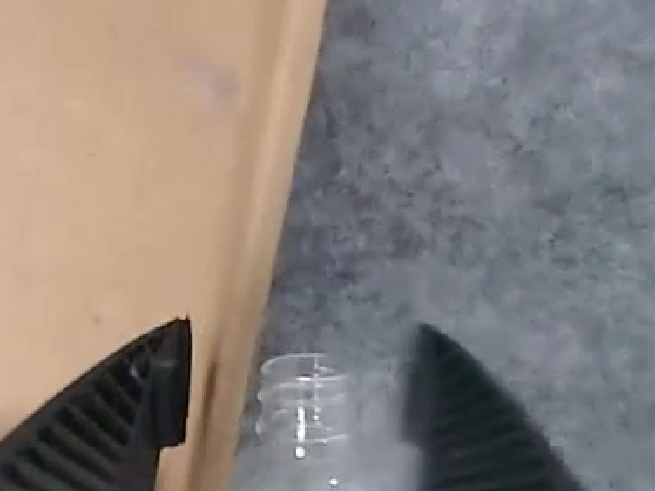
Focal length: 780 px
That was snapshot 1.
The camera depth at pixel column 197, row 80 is 7.2 inches.
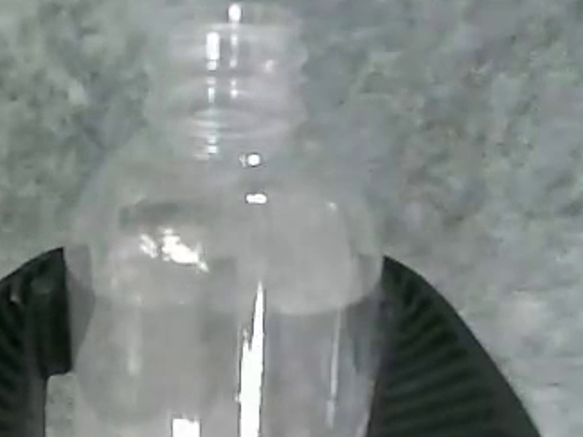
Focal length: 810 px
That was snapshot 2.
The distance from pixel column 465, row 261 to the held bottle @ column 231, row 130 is 2.2 inches.
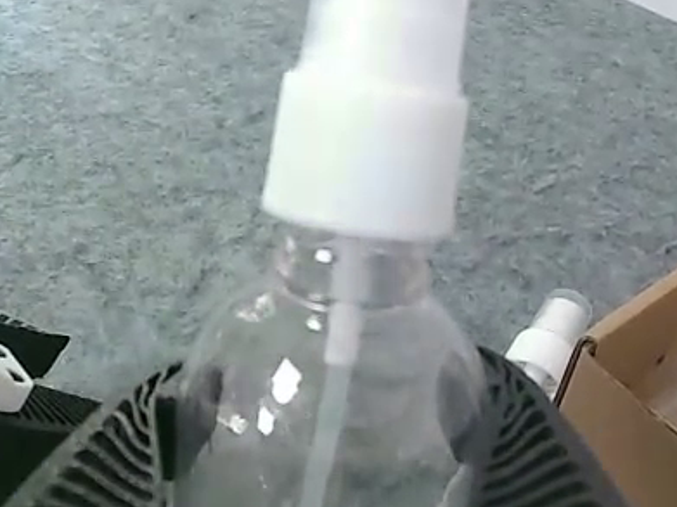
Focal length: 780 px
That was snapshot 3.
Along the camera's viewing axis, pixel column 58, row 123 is 16.6 inches out.
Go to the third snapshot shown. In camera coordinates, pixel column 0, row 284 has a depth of 13.7 inches.
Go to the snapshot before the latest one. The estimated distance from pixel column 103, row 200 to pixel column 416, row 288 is 1.9 inches.
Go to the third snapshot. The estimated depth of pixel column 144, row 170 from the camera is 15.8 inches.
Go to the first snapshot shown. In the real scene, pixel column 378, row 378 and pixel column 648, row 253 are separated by 2.7 inches, point to point.
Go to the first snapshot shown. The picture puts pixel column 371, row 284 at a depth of 7.2 inches.
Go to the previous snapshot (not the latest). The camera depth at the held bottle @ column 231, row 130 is 4.8 inches.
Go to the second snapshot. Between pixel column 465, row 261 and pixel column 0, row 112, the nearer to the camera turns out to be pixel column 0, row 112.
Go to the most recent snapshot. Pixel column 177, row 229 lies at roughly 14.8 inches from the camera.
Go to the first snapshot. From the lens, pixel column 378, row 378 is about 7.2 inches away.
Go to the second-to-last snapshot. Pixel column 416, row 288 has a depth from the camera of 4.9 inches.
